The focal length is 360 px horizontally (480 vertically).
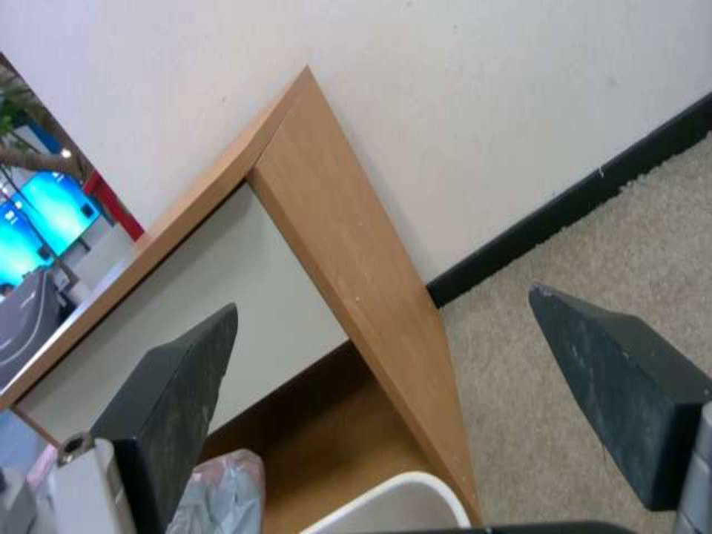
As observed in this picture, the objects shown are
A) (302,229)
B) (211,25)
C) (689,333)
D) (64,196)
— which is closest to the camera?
(302,229)

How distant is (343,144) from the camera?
1.919ft

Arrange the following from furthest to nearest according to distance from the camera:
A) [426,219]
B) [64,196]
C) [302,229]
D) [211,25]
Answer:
[64,196]
[426,219]
[211,25]
[302,229]

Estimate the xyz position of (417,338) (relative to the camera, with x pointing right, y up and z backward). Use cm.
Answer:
(9.2, -7.7, -53.8)

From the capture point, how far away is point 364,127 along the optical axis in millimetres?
674

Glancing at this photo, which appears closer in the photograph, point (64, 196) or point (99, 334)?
point (99, 334)

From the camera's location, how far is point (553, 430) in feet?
1.646

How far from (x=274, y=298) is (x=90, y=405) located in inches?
9.91

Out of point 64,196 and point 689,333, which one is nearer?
point 689,333

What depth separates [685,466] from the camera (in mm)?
72

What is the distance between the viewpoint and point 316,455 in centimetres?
62.1

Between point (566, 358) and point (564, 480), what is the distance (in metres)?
0.445

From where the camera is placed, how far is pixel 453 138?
2.240 ft

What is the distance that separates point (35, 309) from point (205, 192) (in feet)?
17.681

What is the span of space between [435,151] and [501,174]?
0.140 m

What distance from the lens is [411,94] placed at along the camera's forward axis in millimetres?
651

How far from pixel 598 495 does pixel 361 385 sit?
0.364 m

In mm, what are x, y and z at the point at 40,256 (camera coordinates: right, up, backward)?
(-4014, 117, -4558)

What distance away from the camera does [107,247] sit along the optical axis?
1033 mm

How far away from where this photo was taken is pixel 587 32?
61.1 centimetres

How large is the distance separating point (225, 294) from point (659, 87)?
2.574 ft

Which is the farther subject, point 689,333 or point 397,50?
point 397,50

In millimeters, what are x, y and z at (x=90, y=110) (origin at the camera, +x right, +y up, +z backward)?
(-489, 219, -661)
